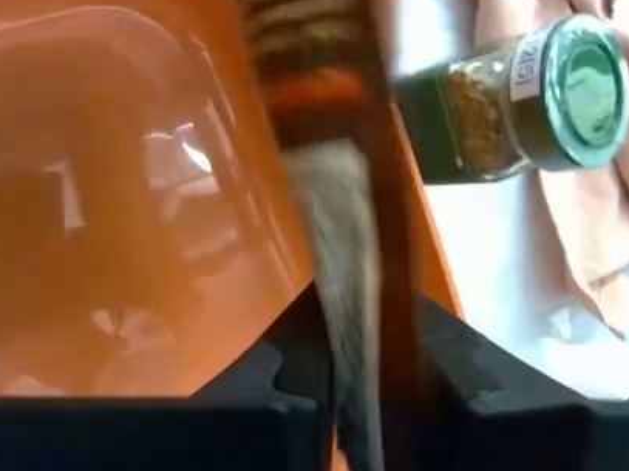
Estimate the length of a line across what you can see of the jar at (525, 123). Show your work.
Real size ≈ 4.0 cm
Opposite edges: (499, 42), (540, 168)
Size in the image = √((540 − 499)² + (168 − 42)²) = 133 px
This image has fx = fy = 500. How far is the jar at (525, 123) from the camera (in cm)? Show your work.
Depth = focal length × real size ÷ size in the image = 500 × 4.0 ÷ 133 = 15.0 cm
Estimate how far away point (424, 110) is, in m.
0.168
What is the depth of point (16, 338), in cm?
16.6
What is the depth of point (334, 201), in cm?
6.2
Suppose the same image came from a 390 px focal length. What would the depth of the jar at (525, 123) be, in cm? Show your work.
Depth = focal length × real size ÷ size in the image = 390 × 4.0 ÷ 133 = 11.7 cm
